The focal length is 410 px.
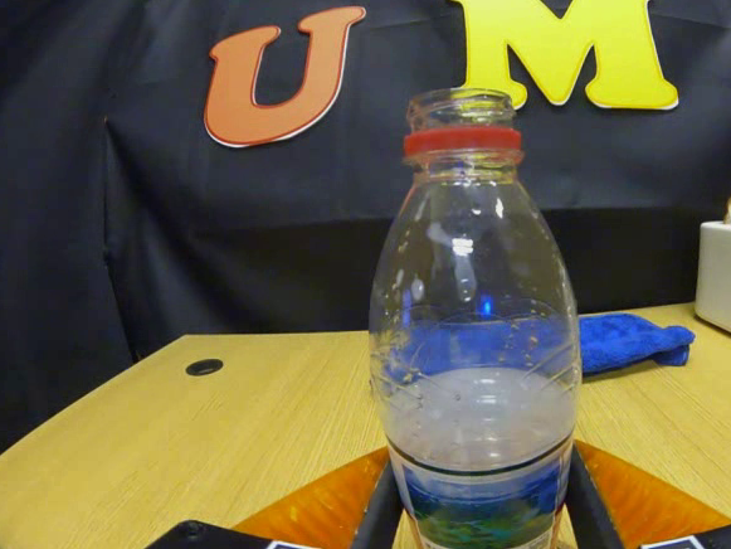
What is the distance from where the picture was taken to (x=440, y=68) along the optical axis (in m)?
0.482

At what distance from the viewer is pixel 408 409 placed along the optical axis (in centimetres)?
9.1

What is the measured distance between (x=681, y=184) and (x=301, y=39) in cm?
62.6

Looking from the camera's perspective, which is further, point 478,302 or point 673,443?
point 673,443

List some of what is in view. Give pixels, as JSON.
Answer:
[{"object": "water bottle", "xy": [476, 355]}]

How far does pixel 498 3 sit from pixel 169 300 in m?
0.774

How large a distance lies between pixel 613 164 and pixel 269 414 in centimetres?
51.6

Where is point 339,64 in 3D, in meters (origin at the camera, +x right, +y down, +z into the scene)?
(-0.063, -0.350, 0.531)

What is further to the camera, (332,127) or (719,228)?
(332,127)

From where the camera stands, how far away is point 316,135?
1.806 ft

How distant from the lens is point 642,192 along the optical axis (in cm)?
41.5

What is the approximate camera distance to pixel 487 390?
0.269ft

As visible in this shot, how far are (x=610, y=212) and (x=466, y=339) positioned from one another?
1.515 ft

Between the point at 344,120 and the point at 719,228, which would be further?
the point at 344,120

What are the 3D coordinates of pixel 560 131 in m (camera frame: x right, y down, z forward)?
(0.234, -0.212, 0.436)

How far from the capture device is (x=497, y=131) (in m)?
0.090

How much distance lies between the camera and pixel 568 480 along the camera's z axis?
0.099 meters

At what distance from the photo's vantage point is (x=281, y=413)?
366 mm
